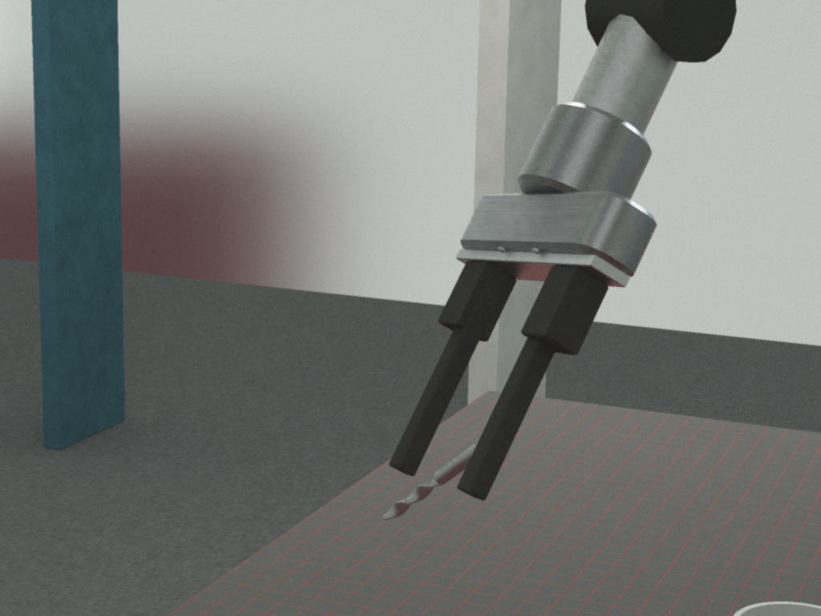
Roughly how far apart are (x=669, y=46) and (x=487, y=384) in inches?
69.11

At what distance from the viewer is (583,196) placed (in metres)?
0.740

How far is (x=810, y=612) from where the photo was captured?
32.29 inches

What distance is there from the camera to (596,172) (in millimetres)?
762

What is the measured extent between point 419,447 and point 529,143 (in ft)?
5.866

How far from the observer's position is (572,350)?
0.729m

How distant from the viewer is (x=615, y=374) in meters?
4.922

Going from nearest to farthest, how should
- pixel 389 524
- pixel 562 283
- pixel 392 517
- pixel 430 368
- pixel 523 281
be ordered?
pixel 562 283 → pixel 392 517 → pixel 389 524 → pixel 523 281 → pixel 430 368

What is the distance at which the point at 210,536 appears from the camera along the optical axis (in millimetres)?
3455

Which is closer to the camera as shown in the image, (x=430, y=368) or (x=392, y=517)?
(x=392, y=517)

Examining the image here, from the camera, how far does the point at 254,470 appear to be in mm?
3910

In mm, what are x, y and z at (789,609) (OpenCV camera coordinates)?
(198, 157, 823)

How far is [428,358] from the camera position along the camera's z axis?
5073 mm

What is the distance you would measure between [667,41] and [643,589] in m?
0.417

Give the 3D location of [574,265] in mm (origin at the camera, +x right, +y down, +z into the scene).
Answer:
(76, -20, 730)

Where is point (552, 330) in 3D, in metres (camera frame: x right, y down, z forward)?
(0.065, 0.010, 0.724)

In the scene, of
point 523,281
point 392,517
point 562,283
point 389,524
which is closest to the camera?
point 562,283

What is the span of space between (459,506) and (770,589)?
254mm

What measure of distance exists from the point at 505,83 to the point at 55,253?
6.046ft

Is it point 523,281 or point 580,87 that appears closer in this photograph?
point 580,87

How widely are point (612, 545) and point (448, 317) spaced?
0.374m

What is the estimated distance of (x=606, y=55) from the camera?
0.786 metres
